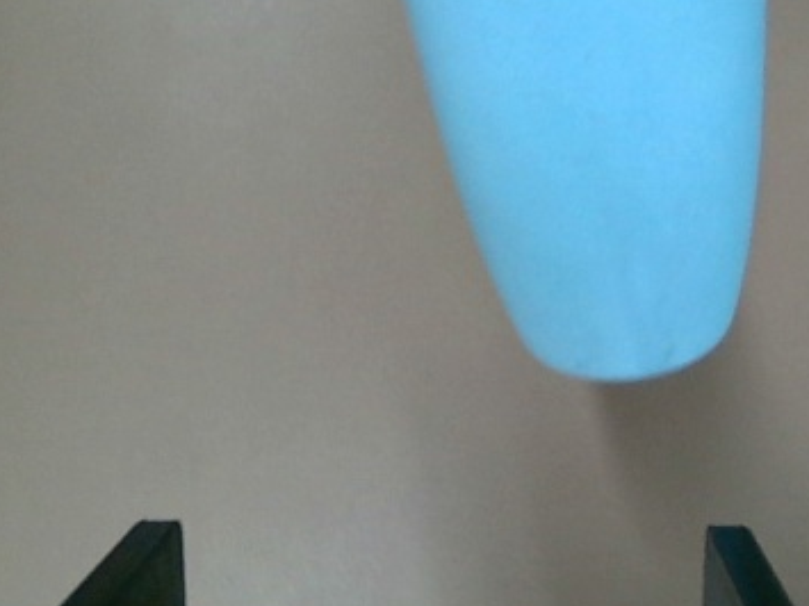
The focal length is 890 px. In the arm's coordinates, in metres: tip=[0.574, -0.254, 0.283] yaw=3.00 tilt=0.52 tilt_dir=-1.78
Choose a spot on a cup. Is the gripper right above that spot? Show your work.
Cup: pixel (598, 121)
Where the gripper would land: (468, 585)
Gap right in the picture ≈ 0.033 m
Gap up in the picture ≈ 0.087 m
Picture right, in the arm's axes = (cos(yaw), sin(yaw)) = (cos(3.00), sin(3.00)) = (-0.990, 0.141)
Picture up, in the arm's axes = (-sin(yaw), cos(yaw)) = (-0.141, -0.990)
Move = gap right × picture right + gap up × picture up = 0.033 × (-0.990, 0.141) + 0.087 × (-0.141, -0.990) = (-0.045, -0.081) m
New position = tip + move = (0.574, -0.254) + (-0.045, -0.081) = (0.529, -0.335) m
Distance to move = √((-0.045)² + (-0.081)²) = 0.093 m
Lined up (within 0.02 m)? 0.093 ≥ 0.02, so no
